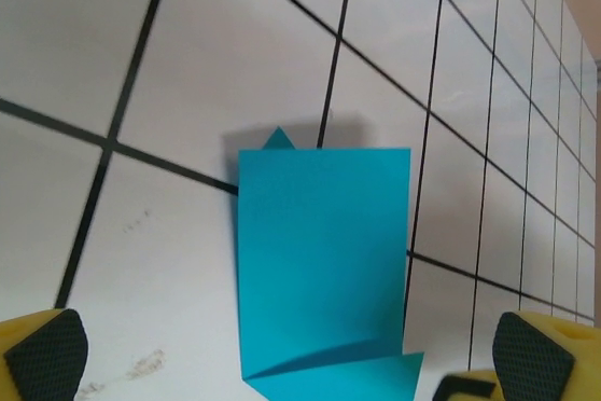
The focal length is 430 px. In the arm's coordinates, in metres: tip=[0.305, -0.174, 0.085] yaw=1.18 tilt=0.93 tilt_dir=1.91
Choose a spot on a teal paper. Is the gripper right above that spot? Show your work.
Teal paper: pixel (322, 212)
Going straight down, the gripper lands at: (134, 288)
Offset right in the image ≈ 0.079 m
Offset up in the image ≈ 0.027 m
Image right, in the arm's axes = (cos(yaw), sin(yaw)) = (cos(1.18), sin(1.18)) = (0.381, 0.925)
Image up, in the arm's axes = (-sin(yaw), cos(yaw)) = (-0.925, 0.381)
Move = offset right * image right + offset up * image up = 0.079 * (0.381, 0.925) + 0.027 * (-0.925, 0.381) = (0.005, 0.083) m
New position = tip + move = (0.305, -0.174) + (0.005, 0.083) = (0.310, -0.091) m
Length of the move = sqrt(0.005^2 + 0.083^2) = 0.083 m
Lined up (within 0.02 m)? 0.083 >= 0.02, so no
